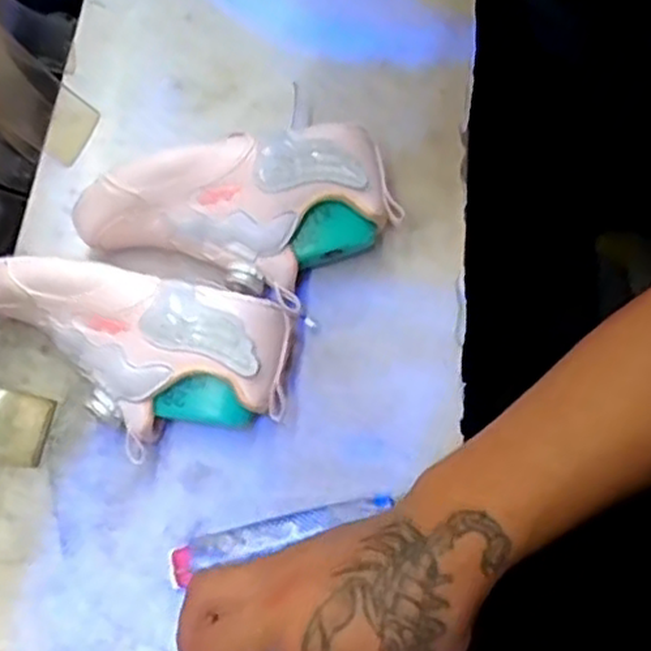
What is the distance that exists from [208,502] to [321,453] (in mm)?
71

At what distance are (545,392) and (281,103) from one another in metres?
0.27

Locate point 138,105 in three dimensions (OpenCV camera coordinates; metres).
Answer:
(-0.131, -0.154, 0.550)

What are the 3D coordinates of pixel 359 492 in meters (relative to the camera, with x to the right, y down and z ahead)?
(0.019, 0.094, 0.448)

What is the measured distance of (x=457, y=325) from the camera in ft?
1.58

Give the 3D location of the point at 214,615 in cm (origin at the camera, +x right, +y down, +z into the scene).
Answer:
(-5.3, 13.9, 38.2)

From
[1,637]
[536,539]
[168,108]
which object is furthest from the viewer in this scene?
[168,108]

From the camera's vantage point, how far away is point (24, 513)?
45.9cm

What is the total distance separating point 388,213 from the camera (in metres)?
0.48

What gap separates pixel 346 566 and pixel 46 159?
35.1 centimetres

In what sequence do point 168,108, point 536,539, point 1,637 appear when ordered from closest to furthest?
point 536,539, point 1,637, point 168,108

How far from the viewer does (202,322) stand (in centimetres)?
42.5

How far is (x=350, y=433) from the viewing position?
0.47m

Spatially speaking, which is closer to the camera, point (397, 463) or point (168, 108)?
point (397, 463)

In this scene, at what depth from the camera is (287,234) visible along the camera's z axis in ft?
1.52

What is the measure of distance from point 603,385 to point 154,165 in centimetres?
27.0

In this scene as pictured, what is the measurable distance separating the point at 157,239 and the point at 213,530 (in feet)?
0.58

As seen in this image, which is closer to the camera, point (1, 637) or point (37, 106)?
point (1, 637)

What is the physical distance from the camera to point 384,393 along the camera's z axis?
0.47 metres

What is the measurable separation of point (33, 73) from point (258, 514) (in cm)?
34.3

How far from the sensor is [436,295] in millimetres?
488

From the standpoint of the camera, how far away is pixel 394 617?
1.123 feet

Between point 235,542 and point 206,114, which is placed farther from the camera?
point 206,114
